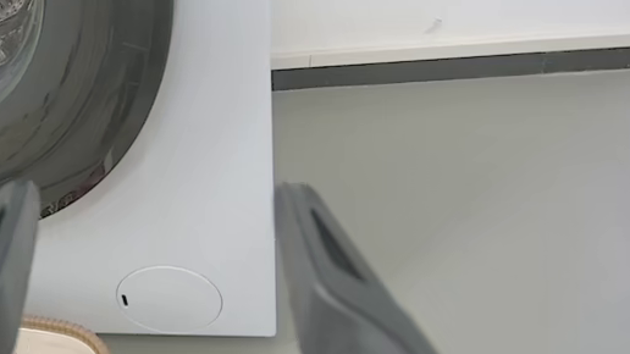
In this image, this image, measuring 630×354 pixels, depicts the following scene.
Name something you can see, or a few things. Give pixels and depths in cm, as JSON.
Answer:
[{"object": "white washing machine", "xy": [213, 136], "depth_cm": 51.0}]

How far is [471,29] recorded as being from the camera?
3.744 feet

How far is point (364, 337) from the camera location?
0.274 feet

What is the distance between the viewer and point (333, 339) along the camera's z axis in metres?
0.09

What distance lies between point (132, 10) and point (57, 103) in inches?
4.13

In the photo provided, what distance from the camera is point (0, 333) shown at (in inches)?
3.14

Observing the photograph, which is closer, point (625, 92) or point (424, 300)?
point (424, 300)

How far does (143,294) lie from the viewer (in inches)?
24.70

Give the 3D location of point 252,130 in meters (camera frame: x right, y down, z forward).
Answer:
(-0.053, -0.040, 0.510)

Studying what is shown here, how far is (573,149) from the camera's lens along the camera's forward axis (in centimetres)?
102.9

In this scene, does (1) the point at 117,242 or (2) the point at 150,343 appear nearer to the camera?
(1) the point at 117,242

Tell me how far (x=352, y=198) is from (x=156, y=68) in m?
0.56

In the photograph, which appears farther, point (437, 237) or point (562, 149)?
point (562, 149)

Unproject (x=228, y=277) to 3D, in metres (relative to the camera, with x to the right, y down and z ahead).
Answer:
(-0.088, 0.103, 0.622)

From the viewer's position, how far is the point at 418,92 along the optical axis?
46.12 inches

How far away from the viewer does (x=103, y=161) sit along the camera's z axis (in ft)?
1.49

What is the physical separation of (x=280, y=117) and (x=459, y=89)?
31.9 centimetres

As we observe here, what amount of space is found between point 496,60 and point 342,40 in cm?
27.3
